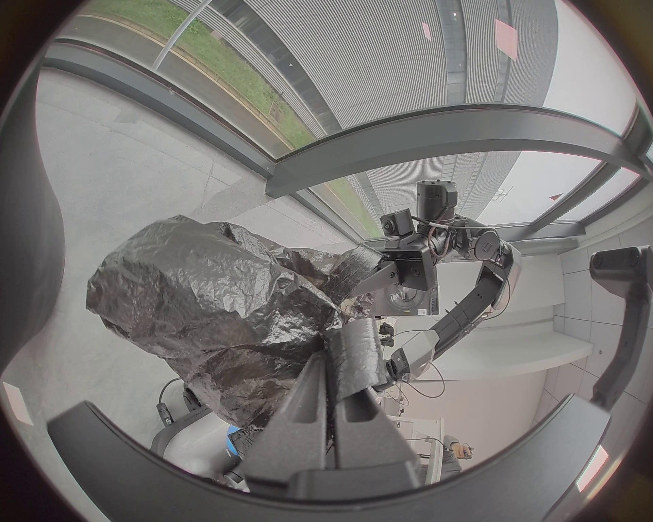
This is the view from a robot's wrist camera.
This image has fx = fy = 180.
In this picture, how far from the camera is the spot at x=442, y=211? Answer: 21.0 cm
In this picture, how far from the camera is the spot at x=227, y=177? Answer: 56.4 cm
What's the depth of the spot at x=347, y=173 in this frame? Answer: 61.0 cm
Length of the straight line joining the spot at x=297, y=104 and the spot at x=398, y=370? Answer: 88.3 cm
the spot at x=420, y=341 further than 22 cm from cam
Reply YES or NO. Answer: YES
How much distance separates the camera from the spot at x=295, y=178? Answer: 66.7 cm
